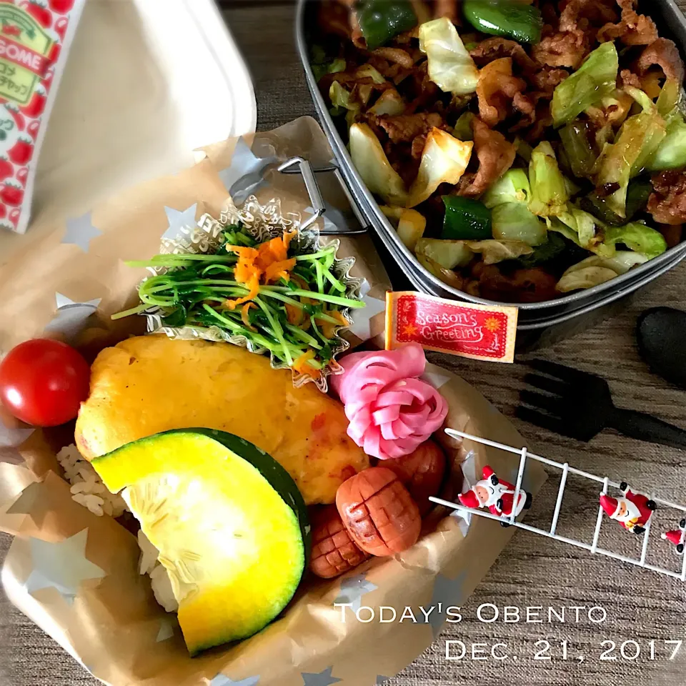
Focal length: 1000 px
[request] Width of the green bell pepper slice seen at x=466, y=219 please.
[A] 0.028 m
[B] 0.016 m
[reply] B
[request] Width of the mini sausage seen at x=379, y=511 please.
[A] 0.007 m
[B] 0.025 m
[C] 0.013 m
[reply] B
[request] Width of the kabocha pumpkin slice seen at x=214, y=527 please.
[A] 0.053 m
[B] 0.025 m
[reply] A
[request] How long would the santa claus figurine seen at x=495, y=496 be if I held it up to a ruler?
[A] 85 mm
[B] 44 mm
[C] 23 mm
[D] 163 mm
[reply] C
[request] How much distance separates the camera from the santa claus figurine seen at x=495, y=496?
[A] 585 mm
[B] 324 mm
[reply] B
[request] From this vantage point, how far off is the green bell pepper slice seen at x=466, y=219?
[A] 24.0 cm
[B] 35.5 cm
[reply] B
